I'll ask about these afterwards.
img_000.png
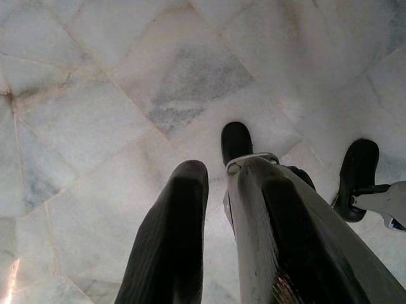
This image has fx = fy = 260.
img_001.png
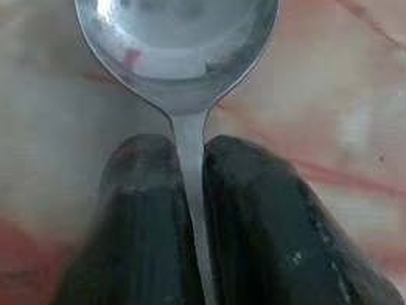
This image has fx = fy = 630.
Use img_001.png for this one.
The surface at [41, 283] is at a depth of 11.8 centimeters.
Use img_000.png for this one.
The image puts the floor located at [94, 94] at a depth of 64.2 centimeters.
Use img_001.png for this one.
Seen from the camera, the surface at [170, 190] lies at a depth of 7.8 centimeters.
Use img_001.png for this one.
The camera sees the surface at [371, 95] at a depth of 14.4 centimeters.
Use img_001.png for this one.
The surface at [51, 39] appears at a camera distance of 15.2 centimeters.
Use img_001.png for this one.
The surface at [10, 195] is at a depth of 12.7 centimeters.
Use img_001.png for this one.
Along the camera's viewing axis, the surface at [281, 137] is 13.7 centimeters out.
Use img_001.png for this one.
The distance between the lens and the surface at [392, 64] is 15.0 centimeters.
